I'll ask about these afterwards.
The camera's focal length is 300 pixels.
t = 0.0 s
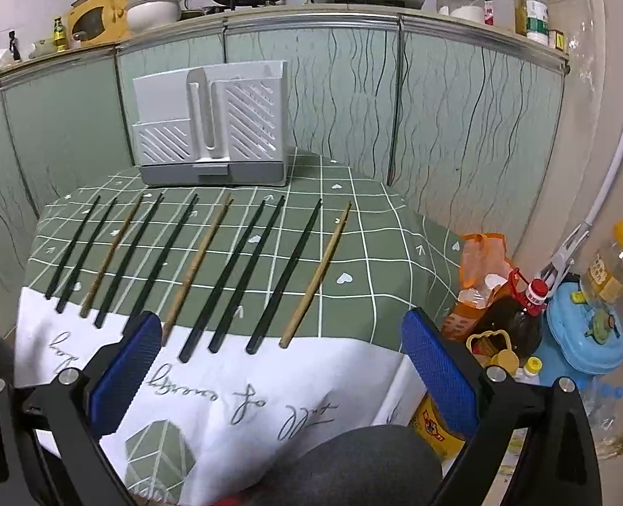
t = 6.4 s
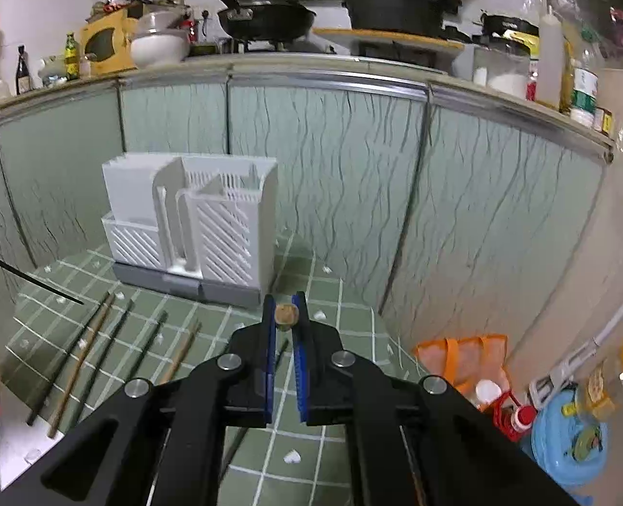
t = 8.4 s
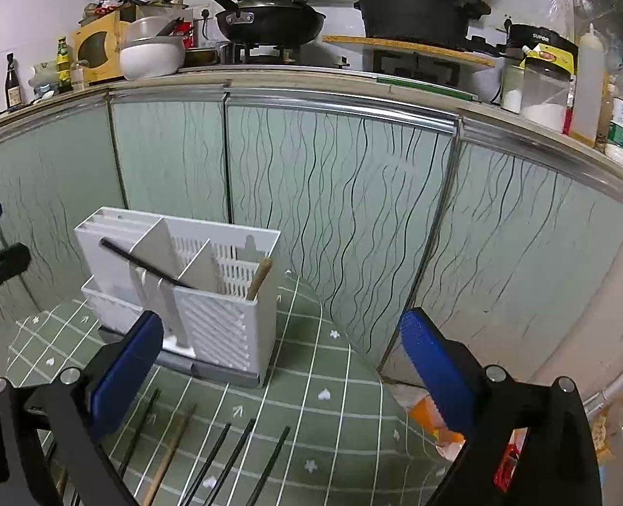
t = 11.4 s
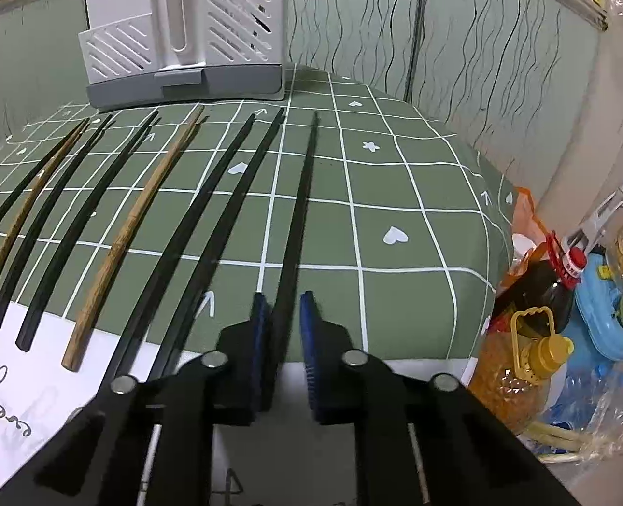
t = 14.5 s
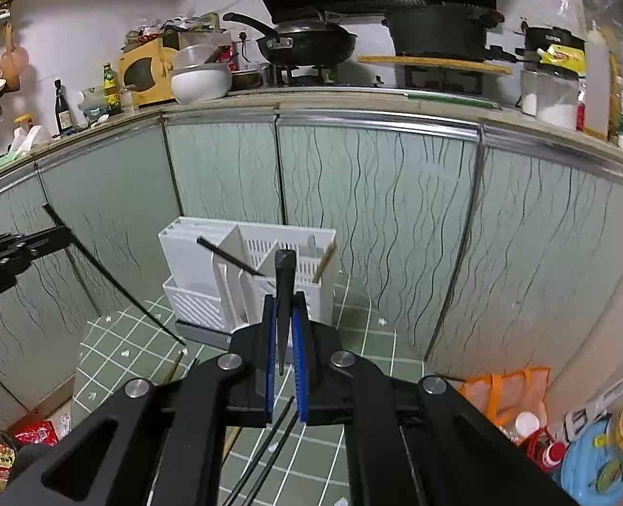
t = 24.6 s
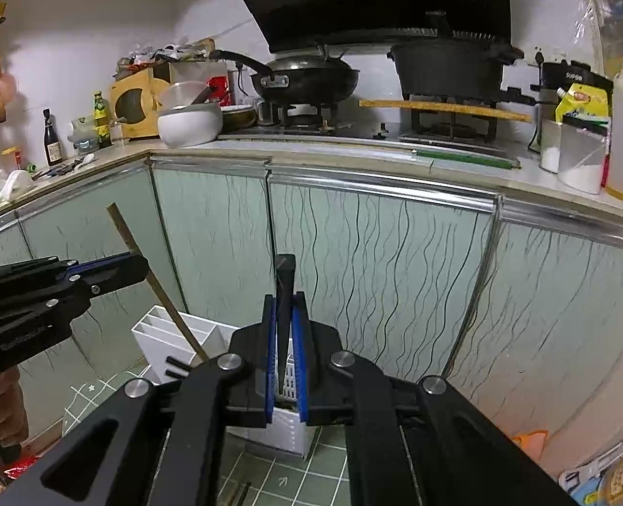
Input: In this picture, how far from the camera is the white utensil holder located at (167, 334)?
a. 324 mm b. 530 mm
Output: a
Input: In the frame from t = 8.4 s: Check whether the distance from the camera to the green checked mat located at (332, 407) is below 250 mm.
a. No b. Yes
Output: a
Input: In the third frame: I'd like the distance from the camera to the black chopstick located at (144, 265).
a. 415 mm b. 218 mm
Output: b
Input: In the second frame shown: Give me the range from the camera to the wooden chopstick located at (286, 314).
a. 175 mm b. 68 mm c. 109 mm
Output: c
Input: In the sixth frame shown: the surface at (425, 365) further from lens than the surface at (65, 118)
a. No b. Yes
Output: a
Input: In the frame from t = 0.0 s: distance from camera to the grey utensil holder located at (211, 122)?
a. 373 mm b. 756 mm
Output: a
